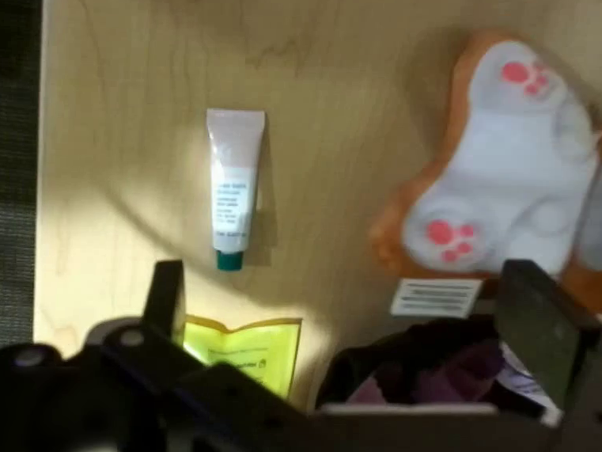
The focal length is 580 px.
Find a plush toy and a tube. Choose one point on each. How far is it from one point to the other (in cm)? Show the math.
Plush toy: at (517, 169), depth ~ 20.7 cm
Tube: at (233, 177), depth ~ 25.2 cm
Gap across the image ~ 10.1 cm
Depth gap = 25.2 - 20.7 = 4.5 cm
Straight-line distance = sqrt(gap across the image**2 + depth gap**2) = sqrt(10.1**2 + 4.5**2) = 11.1 cm
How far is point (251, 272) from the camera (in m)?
0.269
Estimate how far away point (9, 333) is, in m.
1.115
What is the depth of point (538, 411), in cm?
25.2
